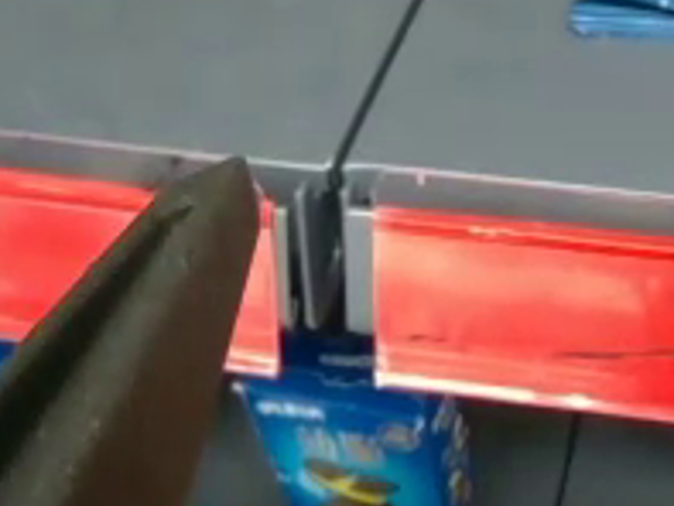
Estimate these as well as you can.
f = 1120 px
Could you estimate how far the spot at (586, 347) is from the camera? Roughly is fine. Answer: 24 cm.
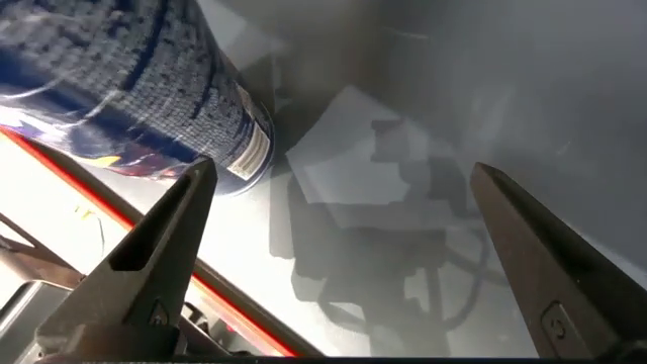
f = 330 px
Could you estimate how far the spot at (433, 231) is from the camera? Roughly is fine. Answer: 20 cm.
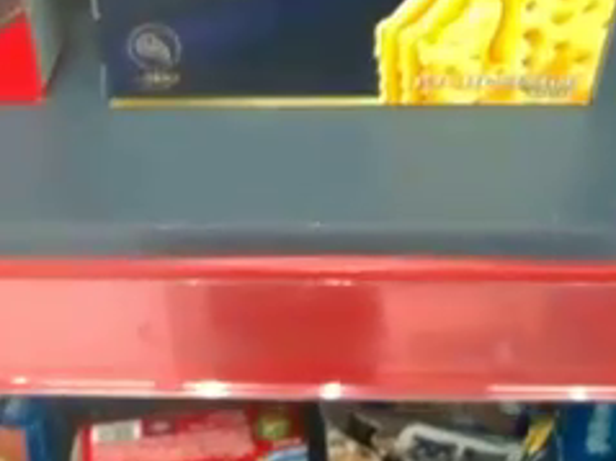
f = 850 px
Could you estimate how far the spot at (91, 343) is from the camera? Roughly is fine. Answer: 22 cm.
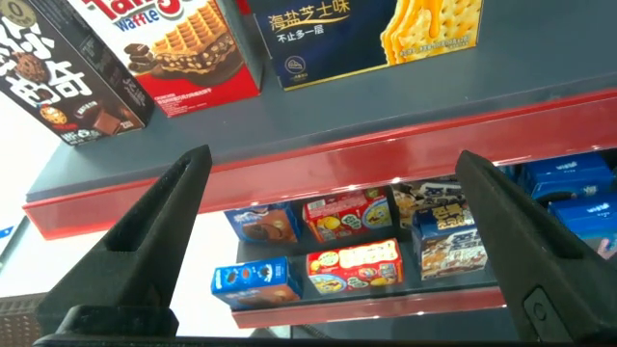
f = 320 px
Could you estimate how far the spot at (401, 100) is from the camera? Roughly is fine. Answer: 22 cm.
